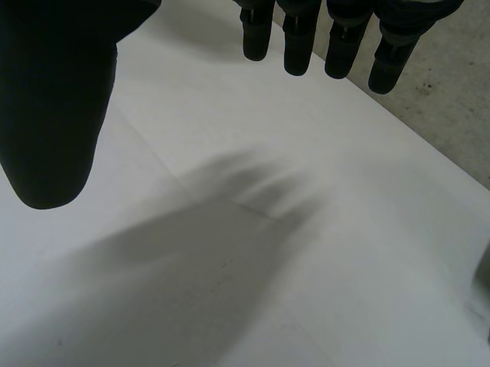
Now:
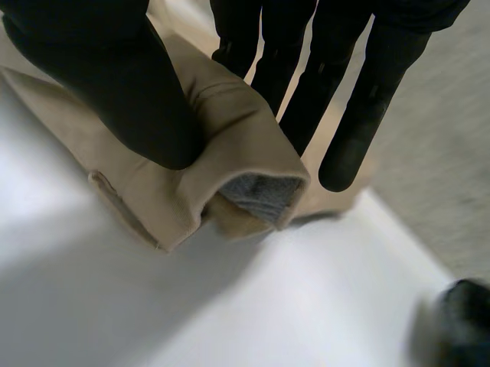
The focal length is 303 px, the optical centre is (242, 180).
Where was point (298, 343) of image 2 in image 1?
[379, 260]
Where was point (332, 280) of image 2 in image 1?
[405, 219]
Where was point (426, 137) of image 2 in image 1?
out of view
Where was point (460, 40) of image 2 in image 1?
out of view
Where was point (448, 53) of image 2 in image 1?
out of view
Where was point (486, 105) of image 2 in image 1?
out of view
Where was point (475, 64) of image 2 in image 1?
out of view
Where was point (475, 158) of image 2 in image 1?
out of view
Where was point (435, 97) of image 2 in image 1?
out of view
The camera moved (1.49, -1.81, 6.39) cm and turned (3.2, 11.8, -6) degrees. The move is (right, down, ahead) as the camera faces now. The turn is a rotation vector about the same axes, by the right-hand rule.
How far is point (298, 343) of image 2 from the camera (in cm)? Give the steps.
Same point in image 1: (379, 260)
Lens distortion: small
Corrected for the turn = (379, 260) rotated by (-3.2, -11.8, 6) degrees = (302, 283)
Shift in y = 283 - 343 = -60 px
Pixels from centre = 283 - 180 = 103 px
Depth = (focal length * move down - pixels from centre * move ahead) / shift = (303 * (-1.81) - 103 * 6.39) / (-60) = (-548.43 - 658.17) / (-60) = -1206.6 / (-60) = 20.1 cm
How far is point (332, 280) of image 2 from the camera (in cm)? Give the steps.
Same point in image 1: (405, 219)
Lens distortion: small
Corrected for the turn = (405, 219) rotated by (-3.2, -11.8, 6) degrees = (328, 245)
Shift in y = 245 - 280 = -35 px
Pixels from centre = 245 - 180 = 65 px
Depth = (focal length * move down - pixels from centre * move ahead) / shift = (303 * (-1.81) - 65 * 6.39) / (-35) = (-548.43 - 415.35) / (-35) = -963.78 / (-35) = 27.5 cm
